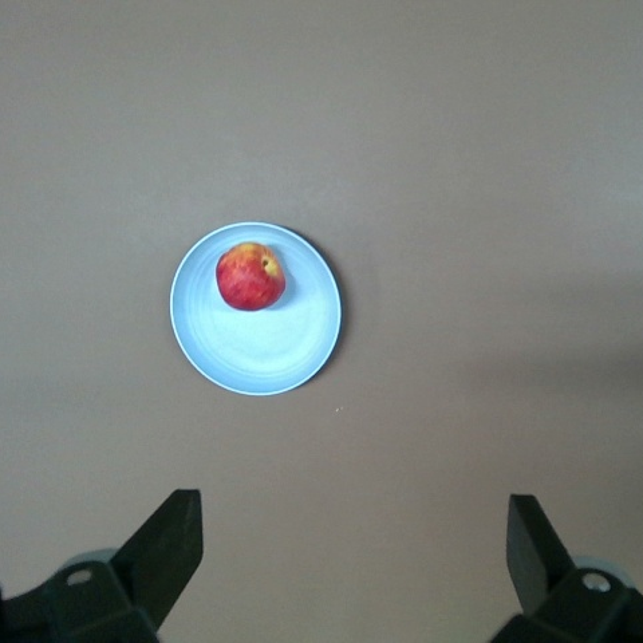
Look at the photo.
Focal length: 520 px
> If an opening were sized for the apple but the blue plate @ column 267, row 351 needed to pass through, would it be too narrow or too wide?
Too narrow
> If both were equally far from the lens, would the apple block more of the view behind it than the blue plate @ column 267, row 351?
No
